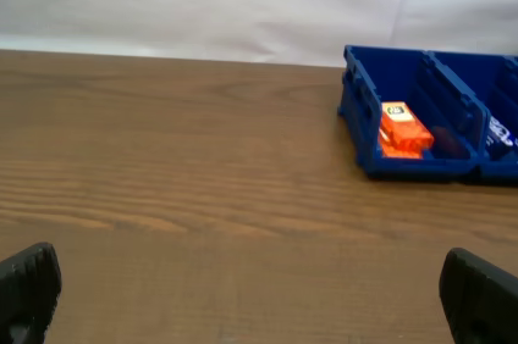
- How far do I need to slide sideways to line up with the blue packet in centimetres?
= 23.6 right
